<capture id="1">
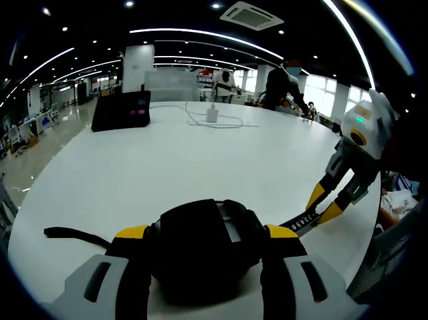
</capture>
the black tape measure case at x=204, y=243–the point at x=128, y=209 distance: 148 mm
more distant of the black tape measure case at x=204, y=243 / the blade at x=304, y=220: the blade
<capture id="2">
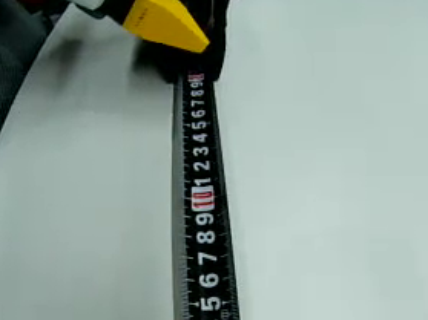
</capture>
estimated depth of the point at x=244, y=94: 215 mm
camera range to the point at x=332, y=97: 217 mm
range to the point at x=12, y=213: 163 mm
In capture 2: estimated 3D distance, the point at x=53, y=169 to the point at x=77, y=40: 157 mm
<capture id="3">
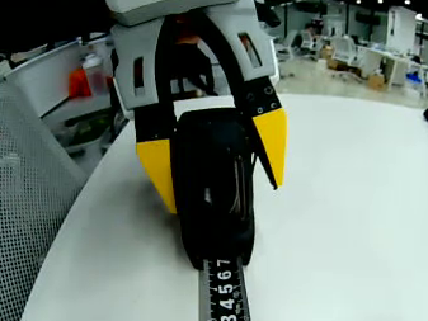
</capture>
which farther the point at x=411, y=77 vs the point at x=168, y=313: the point at x=411, y=77
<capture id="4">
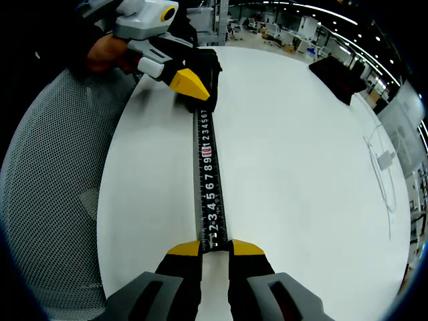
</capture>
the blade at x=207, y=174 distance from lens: 132 mm
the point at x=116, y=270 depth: 102 mm
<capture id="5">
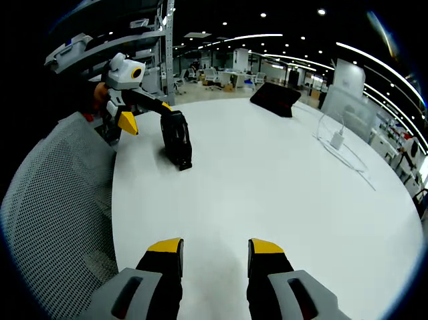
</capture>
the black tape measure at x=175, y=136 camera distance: 229 mm
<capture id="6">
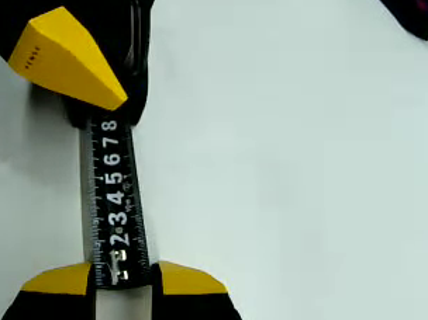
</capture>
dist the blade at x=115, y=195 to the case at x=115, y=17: 82 mm
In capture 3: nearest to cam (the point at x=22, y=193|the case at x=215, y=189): the case at x=215, y=189
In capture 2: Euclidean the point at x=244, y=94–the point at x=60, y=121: 125 mm
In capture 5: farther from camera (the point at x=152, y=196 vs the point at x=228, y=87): the point at x=228, y=87
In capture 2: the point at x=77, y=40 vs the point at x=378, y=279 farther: the point at x=77, y=40
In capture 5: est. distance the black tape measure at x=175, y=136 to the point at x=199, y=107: 338 mm
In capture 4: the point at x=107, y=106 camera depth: 186 mm
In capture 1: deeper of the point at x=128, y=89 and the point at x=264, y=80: the point at x=264, y=80
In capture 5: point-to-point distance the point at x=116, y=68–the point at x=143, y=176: 231 mm
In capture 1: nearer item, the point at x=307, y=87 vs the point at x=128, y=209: the point at x=128, y=209
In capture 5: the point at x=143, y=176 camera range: 231 mm
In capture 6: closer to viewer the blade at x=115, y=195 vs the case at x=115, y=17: the case
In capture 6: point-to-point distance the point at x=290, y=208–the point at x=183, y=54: 124 mm
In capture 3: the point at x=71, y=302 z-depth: 144 mm
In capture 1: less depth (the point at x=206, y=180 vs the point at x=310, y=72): the point at x=206, y=180
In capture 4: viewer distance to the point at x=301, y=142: 183 mm
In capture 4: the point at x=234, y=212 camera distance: 140 mm
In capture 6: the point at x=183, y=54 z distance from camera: 198 mm
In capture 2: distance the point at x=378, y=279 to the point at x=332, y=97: 130 mm
